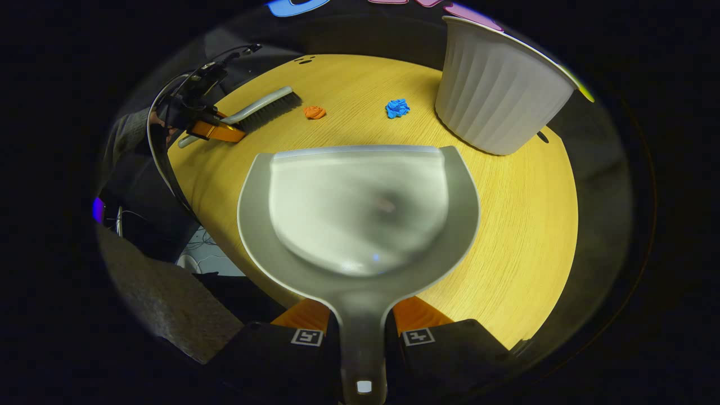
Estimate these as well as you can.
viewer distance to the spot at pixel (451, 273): 19.1 cm
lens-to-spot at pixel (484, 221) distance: 20.8 cm
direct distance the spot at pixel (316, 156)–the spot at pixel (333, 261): 11.4 cm
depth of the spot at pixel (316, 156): 16.7 cm
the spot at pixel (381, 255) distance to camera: 14.9 cm
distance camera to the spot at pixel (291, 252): 14.7 cm
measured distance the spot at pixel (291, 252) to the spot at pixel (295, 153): 11.1 cm
